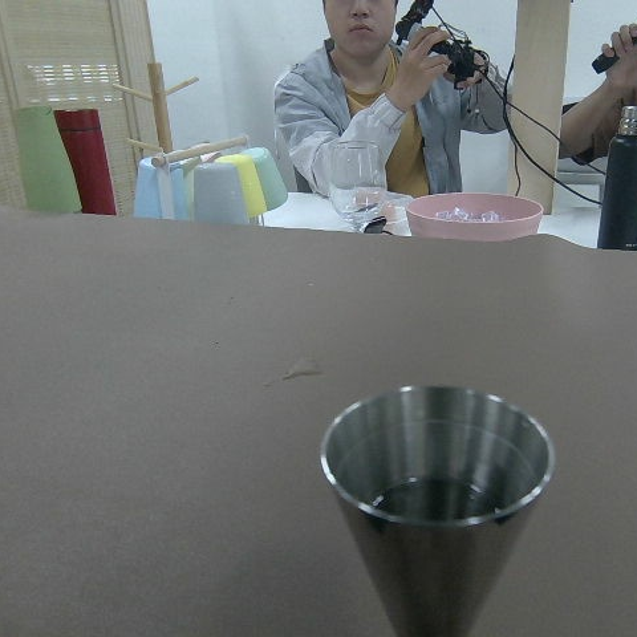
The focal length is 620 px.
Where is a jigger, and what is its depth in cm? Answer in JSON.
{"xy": [437, 470], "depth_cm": 15.1}
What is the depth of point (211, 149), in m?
0.92
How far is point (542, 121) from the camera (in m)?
1.19
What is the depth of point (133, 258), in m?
0.64
